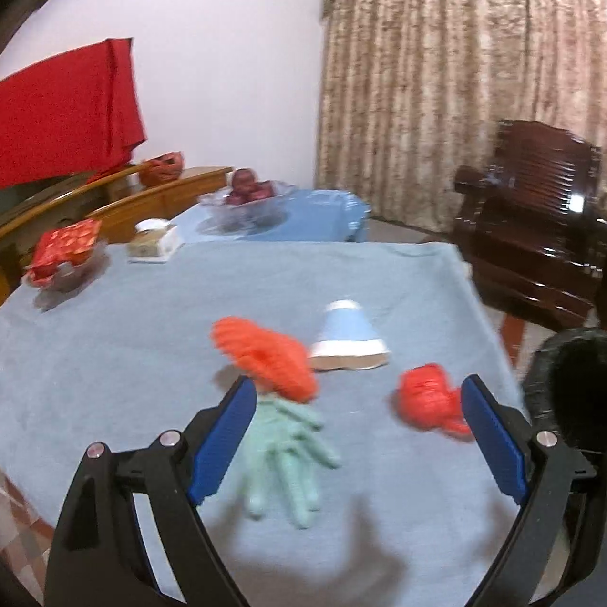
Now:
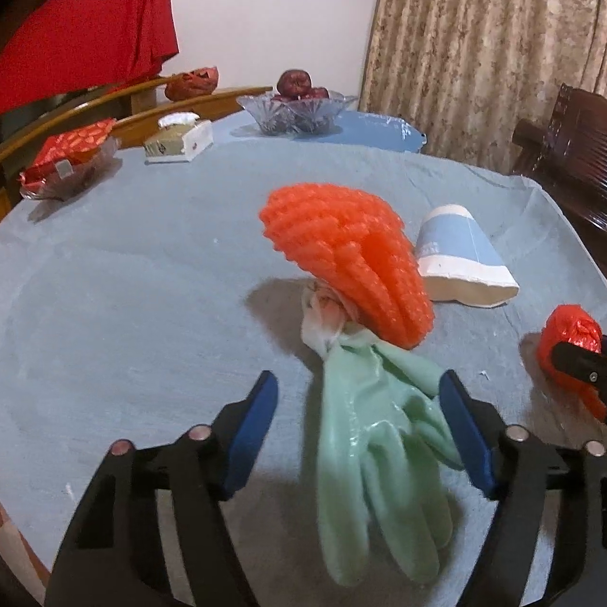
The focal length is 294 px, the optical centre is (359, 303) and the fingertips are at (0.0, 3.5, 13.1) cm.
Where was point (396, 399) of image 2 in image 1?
[287, 428]
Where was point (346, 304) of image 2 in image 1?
[261, 380]
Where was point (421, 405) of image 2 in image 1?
[303, 431]
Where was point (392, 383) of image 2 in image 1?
[284, 420]
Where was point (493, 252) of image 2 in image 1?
[370, 331]
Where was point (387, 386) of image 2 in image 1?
[281, 422]
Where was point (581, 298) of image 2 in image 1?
[456, 349]
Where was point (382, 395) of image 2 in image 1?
[277, 426]
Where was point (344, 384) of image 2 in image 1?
[254, 420]
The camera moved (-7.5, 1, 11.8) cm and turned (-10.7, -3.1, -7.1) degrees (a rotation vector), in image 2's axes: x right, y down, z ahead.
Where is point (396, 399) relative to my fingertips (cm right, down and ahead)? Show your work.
In image 1: (287, 428)
Lens distortion: too large to triangulate
Depth by eye ≈ 12.4 cm
Right of the camera ≈ 1.6 cm
Down from the camera ≈ 4.2 cm
Offset = (right, down, depth) - fingertips = (1.6, 4.2, 12.4) - (0.0, 3.5, 13.1) = (1.6, 0.7, -0.7) cm
Between the fingers? yes
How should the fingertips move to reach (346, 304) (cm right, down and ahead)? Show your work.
In image 1: (261, 380)
Lens distortion: too large to triangulate
Depth by eye ≈ 14.3 cm
Right of the camera = (x - centre x) * depth / focal length = (346 - 359) * 14.3 / 294 = -0.6 cm
Down from the camera = (y - centre y) * depth / focal length = (304 - 303) * 14.3 / 294 = 0.0 cm
Offset = (right, down, depth) - fingertips = (-0.6, 0.0, 14.3) - (0.0, 3.5, 13.1) = (-0.6, -3.5, 1.2) cm
Between the fingers? no
